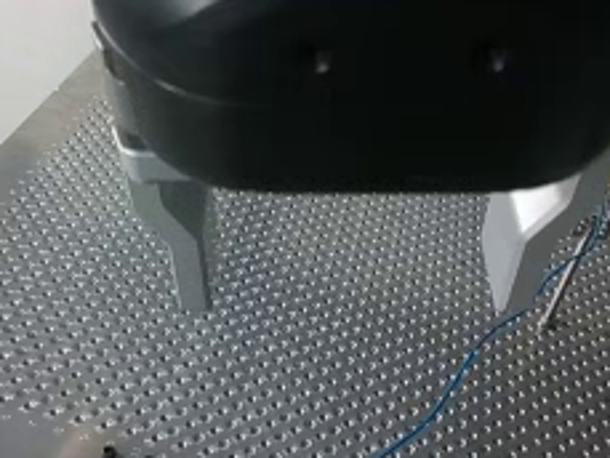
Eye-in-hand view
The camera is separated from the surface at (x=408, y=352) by 72cm.
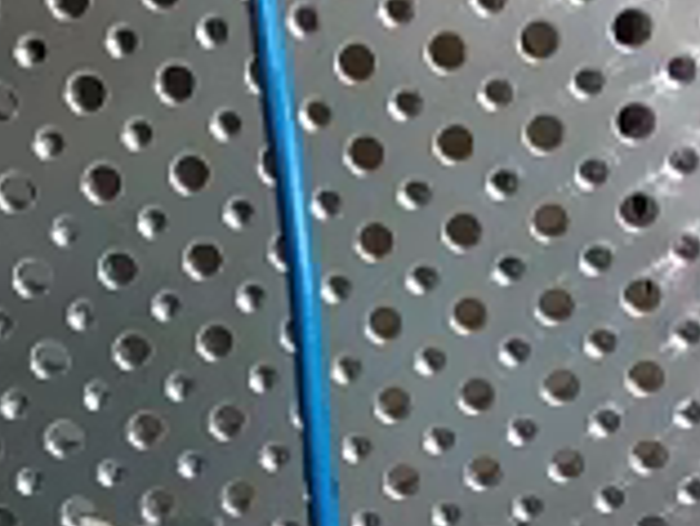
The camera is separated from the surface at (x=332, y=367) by 31cm.
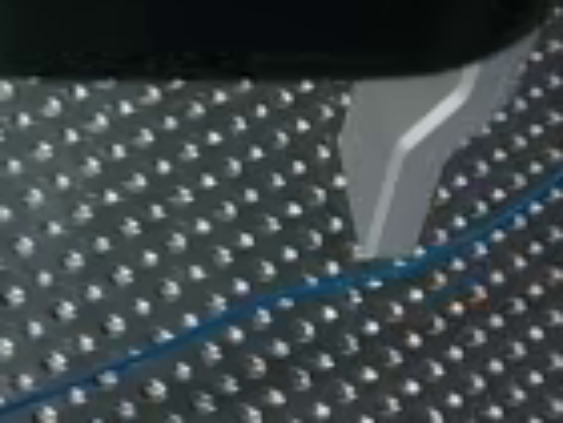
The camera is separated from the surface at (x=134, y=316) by 46cm.
